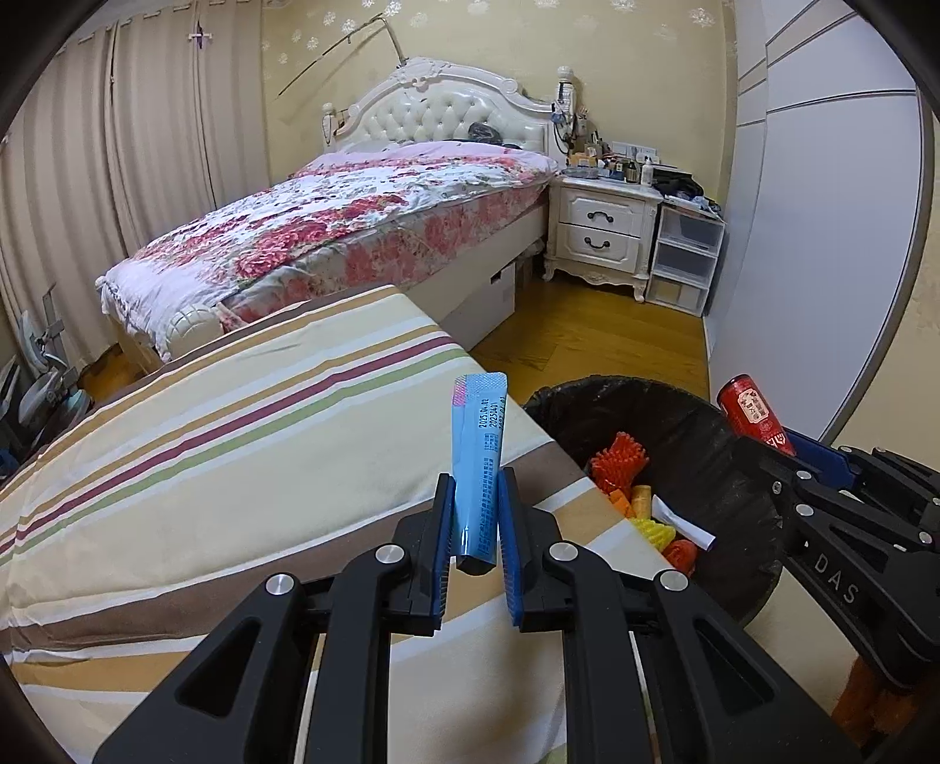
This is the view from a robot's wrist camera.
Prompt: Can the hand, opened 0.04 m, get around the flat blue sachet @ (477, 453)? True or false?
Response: true

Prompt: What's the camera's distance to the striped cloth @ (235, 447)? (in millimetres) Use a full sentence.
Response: The distance between the lens and the striped cloth @ (235, 447) is 204 mm.

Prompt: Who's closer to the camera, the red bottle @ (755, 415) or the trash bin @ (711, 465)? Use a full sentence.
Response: For the red bottle @ (755, 415) versus the trash bin @ (711, 465), closer to the camera is the red bottle.

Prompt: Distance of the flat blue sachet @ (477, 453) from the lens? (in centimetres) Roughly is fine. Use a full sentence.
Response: The range from the camera to the flat blue sachet @ (477, 453) is 13 cm.

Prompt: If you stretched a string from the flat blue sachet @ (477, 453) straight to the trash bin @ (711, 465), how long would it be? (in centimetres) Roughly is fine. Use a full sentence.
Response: The distance of the flat blue sachet @ (477, 453) from the trash bin @ (711, 465) is about 30 cm.

